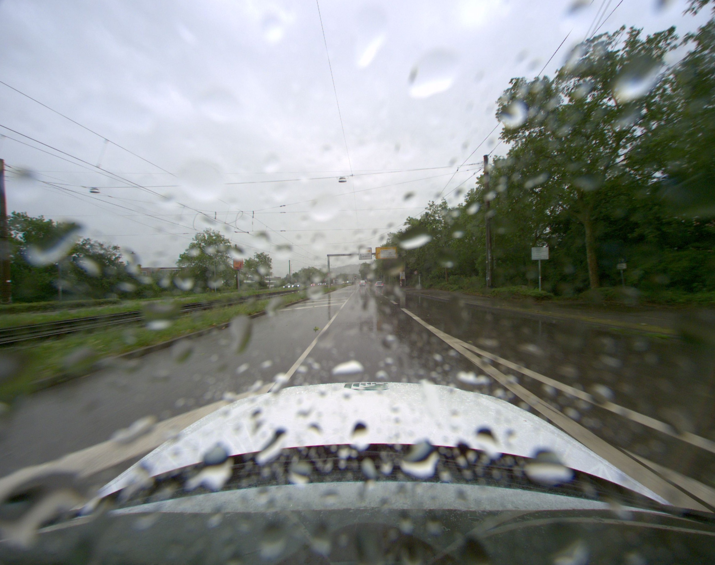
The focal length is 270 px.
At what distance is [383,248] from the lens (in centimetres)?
4597

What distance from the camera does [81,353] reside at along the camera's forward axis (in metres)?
4.96

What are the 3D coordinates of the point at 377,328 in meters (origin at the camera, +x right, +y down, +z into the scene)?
(2.62, 8.16, 46.01)

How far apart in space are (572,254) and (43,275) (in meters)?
57.2

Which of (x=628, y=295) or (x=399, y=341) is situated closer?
(x=628, y=295)

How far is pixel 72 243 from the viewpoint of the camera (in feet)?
117

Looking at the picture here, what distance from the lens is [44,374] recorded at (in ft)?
13.4

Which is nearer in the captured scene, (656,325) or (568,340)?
(568,340)

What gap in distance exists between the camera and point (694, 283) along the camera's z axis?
1302 cm

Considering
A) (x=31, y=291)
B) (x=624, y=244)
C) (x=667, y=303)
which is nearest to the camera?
(x=667, y=303)

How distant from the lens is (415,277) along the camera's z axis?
4626 centimetres

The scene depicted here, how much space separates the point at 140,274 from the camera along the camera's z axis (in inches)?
1712

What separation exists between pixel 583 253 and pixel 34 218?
63.5 metres

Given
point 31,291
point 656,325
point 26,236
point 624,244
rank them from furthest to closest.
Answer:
point 26,236
point 31,291
point 624,244
point 656,325

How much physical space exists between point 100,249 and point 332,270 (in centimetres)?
3490

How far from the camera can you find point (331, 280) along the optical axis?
46.6 meters

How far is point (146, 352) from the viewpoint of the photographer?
5.82 m

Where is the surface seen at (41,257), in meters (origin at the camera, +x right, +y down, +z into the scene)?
(-40.24, -2.93, 33.49)

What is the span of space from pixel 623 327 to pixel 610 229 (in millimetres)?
17900

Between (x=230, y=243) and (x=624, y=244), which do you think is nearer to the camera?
(x=624, y=244)

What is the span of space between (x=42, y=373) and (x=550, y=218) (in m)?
35.7

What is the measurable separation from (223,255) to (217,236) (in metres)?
4.10

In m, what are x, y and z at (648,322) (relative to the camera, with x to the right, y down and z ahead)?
(9.24, 1.33, 8.64)
